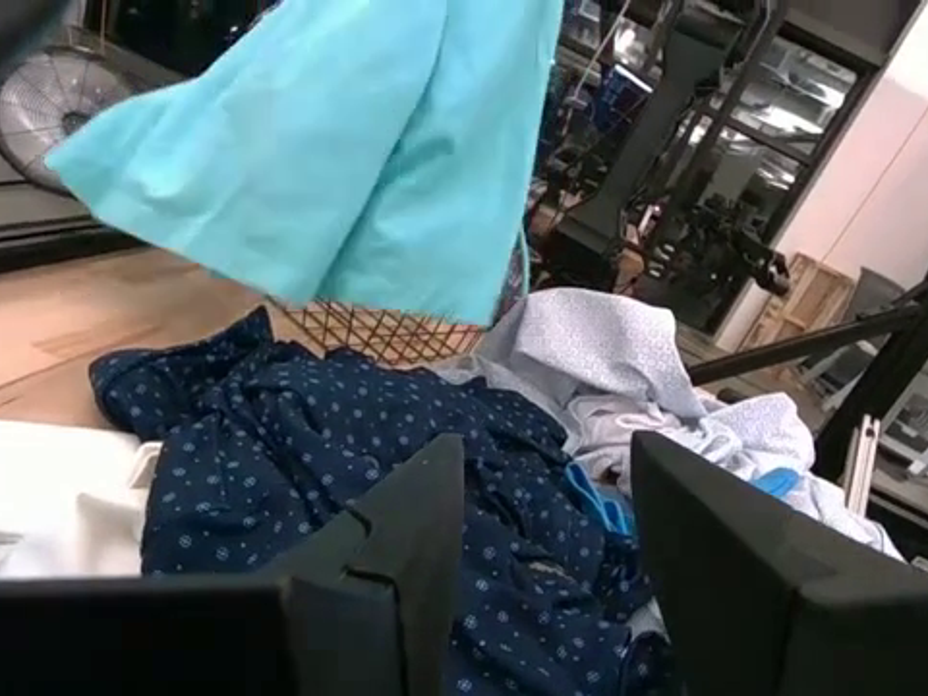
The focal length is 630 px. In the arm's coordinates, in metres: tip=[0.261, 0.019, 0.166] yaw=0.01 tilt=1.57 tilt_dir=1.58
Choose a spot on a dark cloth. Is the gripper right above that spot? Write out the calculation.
Dark cloth: pixel (285, 426)
Going straight down, the gripper lands: below the picture
Offset right in the picture ≈ -0.068 m
Offset up in the picture ≈ 0.169 m
Picture right, in the arm's axes = (cos(yaw), sin(yaw)) = (cos(0.01), sin(0.01)) = (1.000, 0.010)
Picture up, in the arm's axes = (-sin(yaw), cos(yaw)) = (-0.010, 1.000)
Move = offset right × picture right + offset up × picture up = -0.068 × (1.000, 0.010) + 0.169 × (-0.010, 1.000) = (-0.070, 0.168) m
Target = tip + move = (0.261, 0.019) + (-0.070, 0.168) = (0.191, 0.187) m
Length of the move = √((-0.070)² + 0.168²) = 0.182 m
Lined up (within 0.02 m)? 0.182 ≥ 0.02, so no
